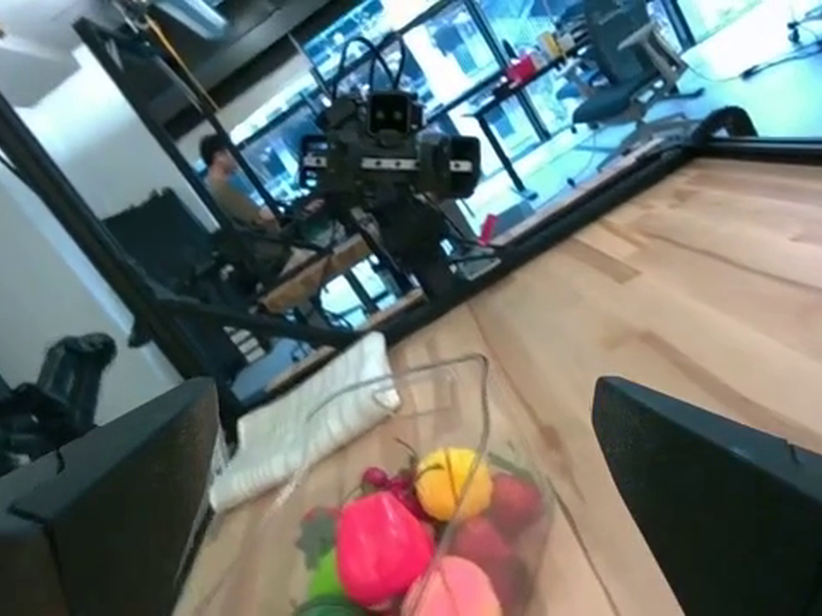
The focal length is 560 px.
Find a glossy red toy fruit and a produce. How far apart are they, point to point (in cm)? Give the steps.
Glossy red toy fruit: pixel (384, 541), depth: about 31.0 cm
Produce: pixel (446, 467), depth: about 34.8 cm
Difference in the image plane: about 5.0 cm
Depth difference = 34.8 - 31.0 = 3.8 cm
Distance = sqrt(difference in the image plane^2 + depth difference^2) = sqrt(5.0^2 + 3.8^2) = 6.3 cm
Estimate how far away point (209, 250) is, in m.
2.173
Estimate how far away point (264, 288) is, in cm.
197.4
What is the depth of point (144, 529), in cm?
7.7
